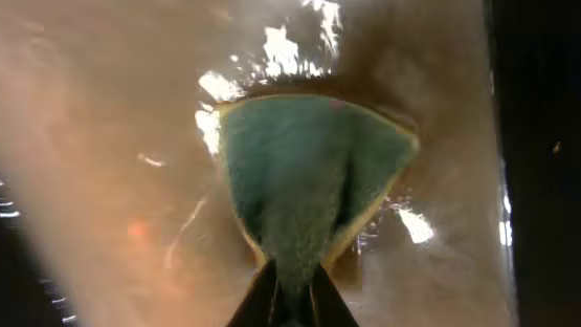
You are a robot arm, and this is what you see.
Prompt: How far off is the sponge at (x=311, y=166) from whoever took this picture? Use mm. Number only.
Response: 96

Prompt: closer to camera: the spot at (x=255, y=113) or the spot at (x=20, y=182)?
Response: spot at (x=255, y=113)

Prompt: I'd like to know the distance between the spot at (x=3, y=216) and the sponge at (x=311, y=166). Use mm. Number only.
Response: 119

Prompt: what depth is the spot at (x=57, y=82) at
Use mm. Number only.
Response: 108

